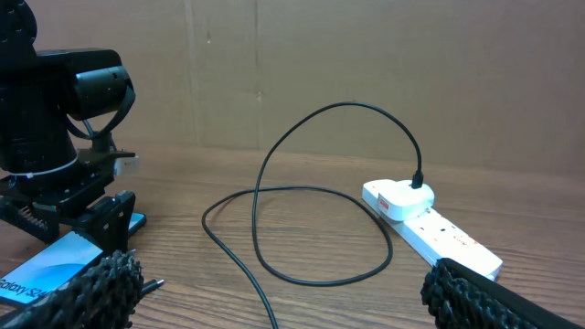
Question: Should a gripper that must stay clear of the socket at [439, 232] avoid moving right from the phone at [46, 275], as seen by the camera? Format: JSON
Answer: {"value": "yes"}

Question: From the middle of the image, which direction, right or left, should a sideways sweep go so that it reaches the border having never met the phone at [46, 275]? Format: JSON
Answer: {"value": "right"}

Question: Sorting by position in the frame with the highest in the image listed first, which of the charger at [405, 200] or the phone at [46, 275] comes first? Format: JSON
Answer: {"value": "the charger"}

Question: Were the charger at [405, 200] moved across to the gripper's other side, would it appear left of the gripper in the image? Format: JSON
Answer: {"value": "yes"}

